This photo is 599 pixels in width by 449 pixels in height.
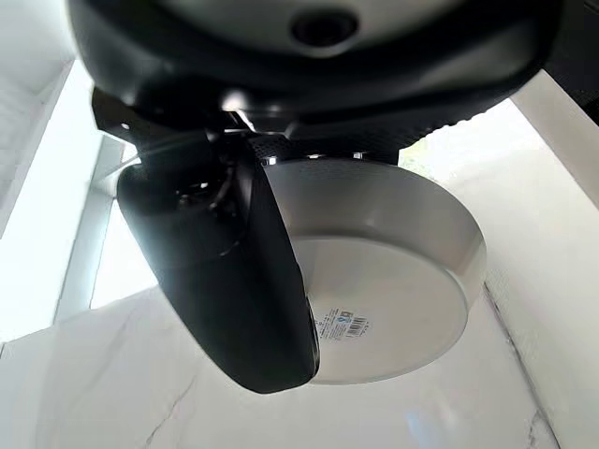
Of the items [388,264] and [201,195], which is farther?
[388,264]

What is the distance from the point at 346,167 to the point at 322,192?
0.057 ft

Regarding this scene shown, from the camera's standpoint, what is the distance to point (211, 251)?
5.6 centimetres

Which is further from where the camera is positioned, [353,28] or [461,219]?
[461,219]

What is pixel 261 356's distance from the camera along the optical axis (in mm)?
75

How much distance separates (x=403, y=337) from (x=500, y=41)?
0.530 feet

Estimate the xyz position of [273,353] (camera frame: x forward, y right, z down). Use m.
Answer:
(0.076, -0.007, 0.032)

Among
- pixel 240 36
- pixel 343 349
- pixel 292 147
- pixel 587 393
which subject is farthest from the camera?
pixel 587 393

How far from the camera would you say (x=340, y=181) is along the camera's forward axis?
13.7cm

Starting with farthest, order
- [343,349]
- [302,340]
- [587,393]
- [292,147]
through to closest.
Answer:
[587,393] → [343,349] → [292,147] → [302,340]

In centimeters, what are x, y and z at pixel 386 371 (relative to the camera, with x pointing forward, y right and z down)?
(19.8, 6.1, 9.7)

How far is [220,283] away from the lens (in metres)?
0.060

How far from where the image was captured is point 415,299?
0.498ft

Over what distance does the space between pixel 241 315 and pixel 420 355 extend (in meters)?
0.159

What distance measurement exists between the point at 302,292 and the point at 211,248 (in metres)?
0.034

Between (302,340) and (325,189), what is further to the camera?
(325,189)

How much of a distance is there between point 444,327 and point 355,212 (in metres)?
0.091

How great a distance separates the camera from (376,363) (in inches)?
7.59

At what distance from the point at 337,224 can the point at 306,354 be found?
0.207 ft

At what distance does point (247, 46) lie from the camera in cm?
4.5

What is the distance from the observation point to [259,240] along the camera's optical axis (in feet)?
0.201

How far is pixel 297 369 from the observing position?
8.4 cm

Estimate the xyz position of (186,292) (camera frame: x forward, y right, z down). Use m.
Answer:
(0.061, -0.024, 0.013)
